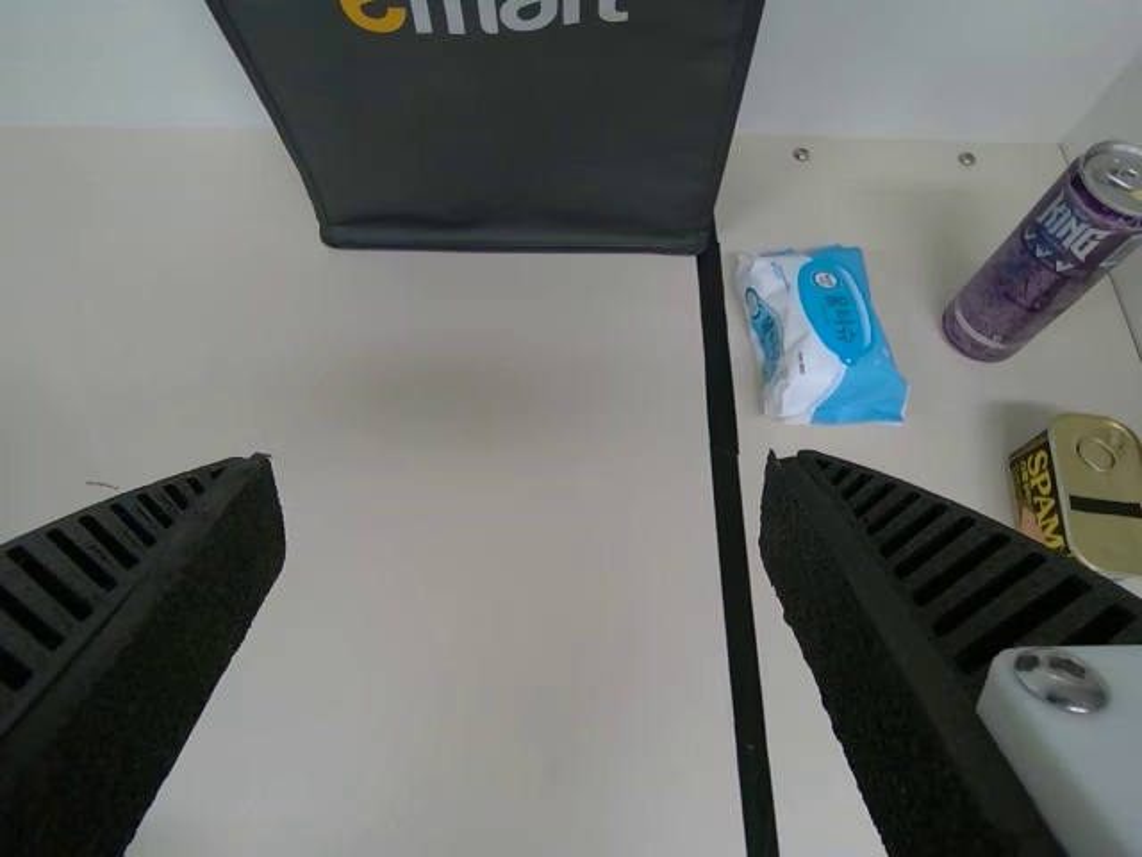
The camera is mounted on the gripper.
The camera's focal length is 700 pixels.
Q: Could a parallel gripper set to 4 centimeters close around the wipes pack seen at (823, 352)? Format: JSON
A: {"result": false}
